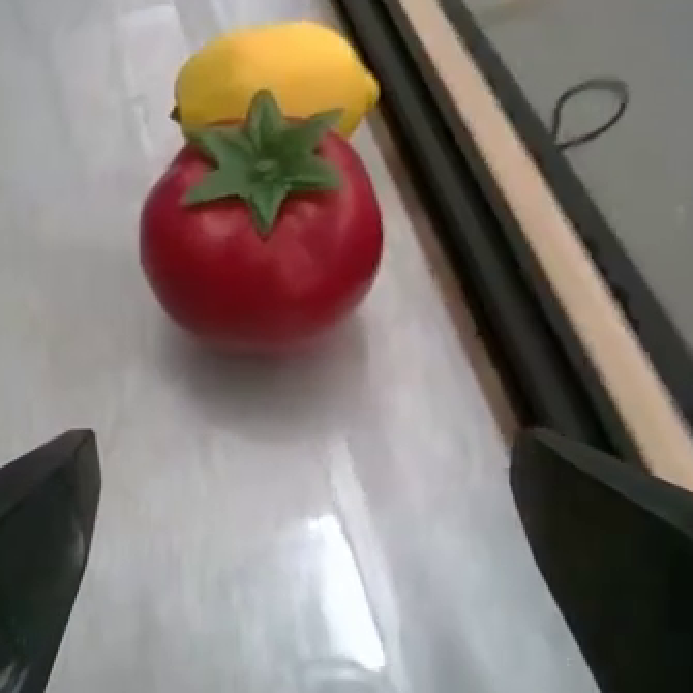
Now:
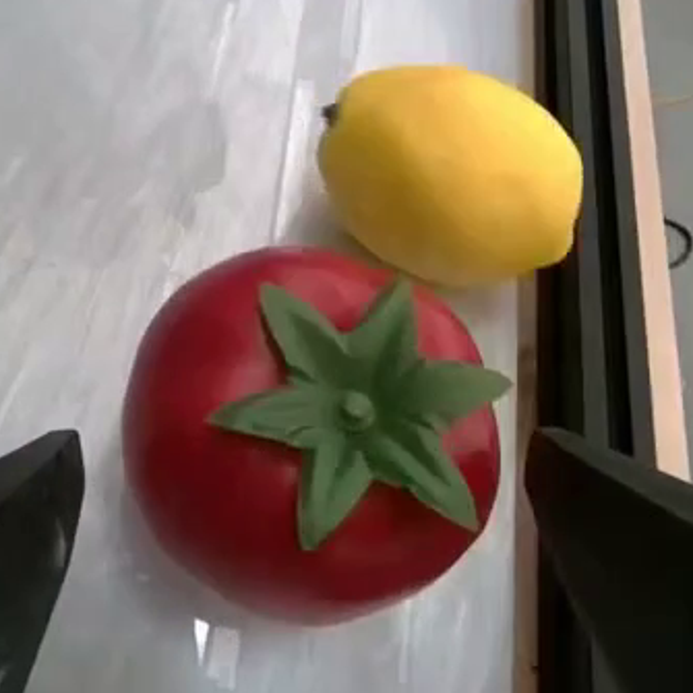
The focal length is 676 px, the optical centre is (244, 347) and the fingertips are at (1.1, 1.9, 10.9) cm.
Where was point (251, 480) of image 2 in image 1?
[218, 223]
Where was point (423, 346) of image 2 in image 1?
[285, 116]
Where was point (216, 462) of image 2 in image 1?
[194, 225]
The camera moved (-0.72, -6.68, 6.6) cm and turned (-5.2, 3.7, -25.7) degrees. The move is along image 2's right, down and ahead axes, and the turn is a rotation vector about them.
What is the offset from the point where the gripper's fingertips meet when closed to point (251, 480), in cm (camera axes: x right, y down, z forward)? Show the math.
Same point in image 1: (218, 223)
Lens distortion: small
Corrected for the turn = (218, 223) rotated by (5.2, -3.7, 25.7) degrees = (246, 151)
Disparity in y = 151 - 480 = -329 px
Pixels from centre = 151 - 347 = -196 px
Depth = (focal length · move down - pixels from centre · move ahead) / disparity = (676 · (-6.68) - (-196) · 6.6) / (-329) = (-4515.68 - (-1293.6)) / (-329) = -3222.08 / (-329) = 9.8 cm
Right of the camera = (x - centre x) · depth / focal length = (251 - 244) · 9.8 / 676 = 0.1 cm
Down from the camera = (y - centre y) · depth / focal length = (480 - 347) · 9.8 / 676 = 1.9 cm
From the fingertips = (right, down, depth) - fingertips = (0.1, 1.9, 9.8) - (1.1, 1.9, 10.9) = (-1.0, 0.0, -1.1) cm
Would closing now pinch that exact spot? yes
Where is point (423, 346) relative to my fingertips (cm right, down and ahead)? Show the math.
Same point in image 1: (285, 116)
Lens distortion: small
Corrected for the turn = (285, 116) rotated by (5.2, -3.7, 25.7) degrees = (356, 82)
Disparity in y = 82 - 346 = -264 px
Pixels from centre = 82 - 347 = -265 px
Depth = (focal length · move down - pixels from centre · move ahead) / disparity = (676 · (-6.68) - (-265) · 6.6) / (-264) = (-4515.68 - (-1749)) / (-264) = -2766.68 / (-264) = 10.5 cm
Right of the camera = (x - centre x) · depth / focal length = (423 - 244) · 10.5 / 676 = 2.8 cm
Down from the camera = (y - centre y) · depth / focal length = (346 - 347) · 10.5 / 676 = 0.0 cm
From the fingertips = (right, down, depth) - fingertips = (2.8, 0.0, 10.5) - (1.1, 1.9, 10.9) = (1.7, -1.9, -0.4) cm
Would closing now pinch that exact spot? no
